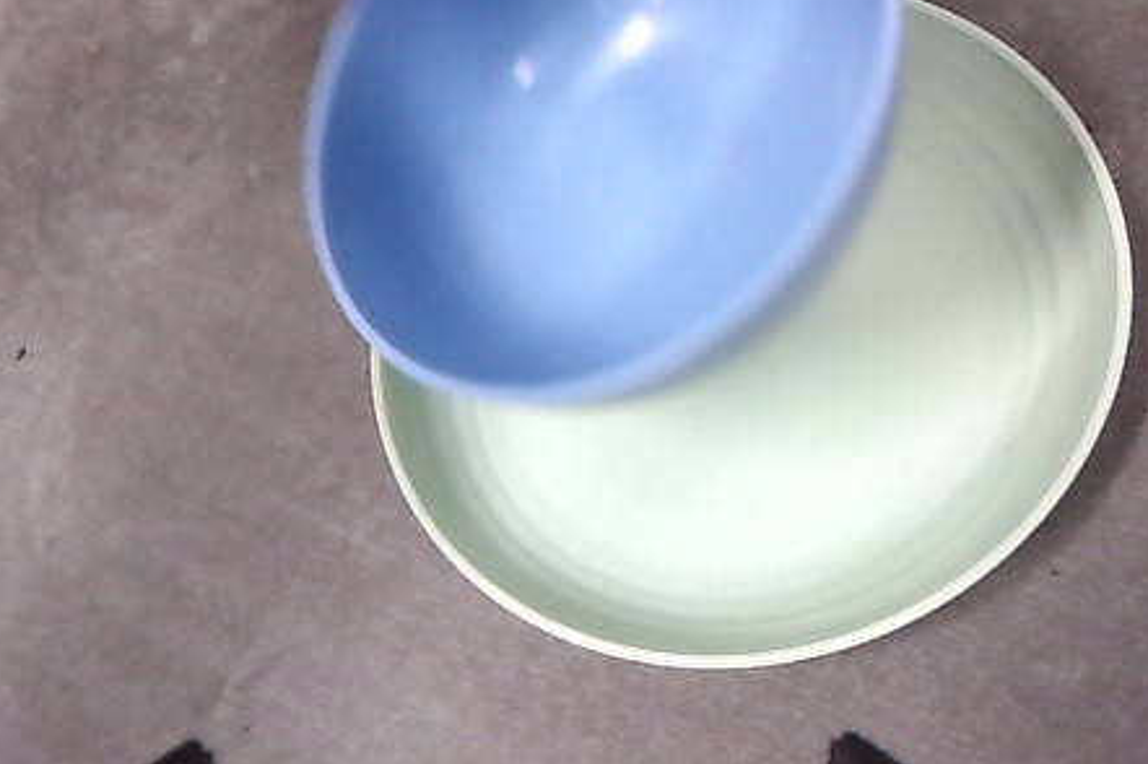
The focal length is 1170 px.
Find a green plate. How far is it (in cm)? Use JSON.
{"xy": [772, 510], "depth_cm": 31.6}
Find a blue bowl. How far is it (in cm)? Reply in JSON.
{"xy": [583, 162], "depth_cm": 28.1}
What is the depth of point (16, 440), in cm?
40.3
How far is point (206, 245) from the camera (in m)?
0.405
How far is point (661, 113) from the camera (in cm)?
27.6
